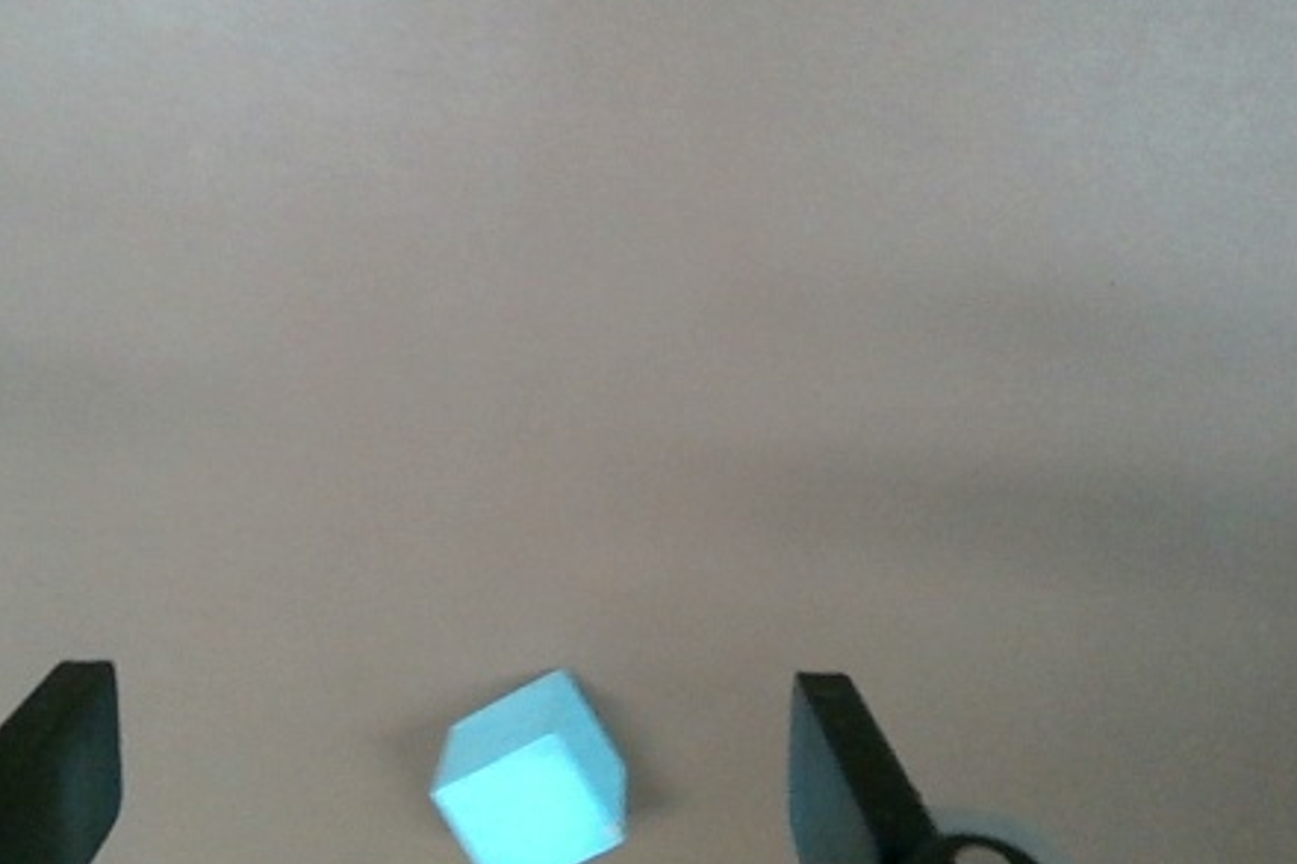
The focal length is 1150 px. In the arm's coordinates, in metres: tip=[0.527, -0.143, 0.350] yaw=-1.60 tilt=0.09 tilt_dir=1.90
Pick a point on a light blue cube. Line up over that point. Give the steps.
Light blue cube: pixel (529, 782)
Spot straight below the gripper: (570, 343)
Error right in the picture ≈ -0.017 m
Error up in the picture ≈ -0.181 m
Picture right, in the arm's axes = (cos(yaw), sin(yaw)) = (cos(-1.60), sin(-1.60)) = (-0.029, -1.000)
Picture up, in the arm's axes = (-sin(yaw), cos(yaw)) = (1.000, -0.029)
Move = error right × picture right + error up × picture up = -0.017 × (-0.029, -1.000) + (-0.181) × (1.000, -0.029) = (-0.181, 0.022) m
Target = tip + move = (0.527, -0.143) + (-0.181, 0.022) = (0.346, -0.121) m
Length of the move = √((-0.181)² + 0.022²) = 0.182 m
Lined up before the move (within 0.02 m)? 0.182 ≥ 0.02, so no
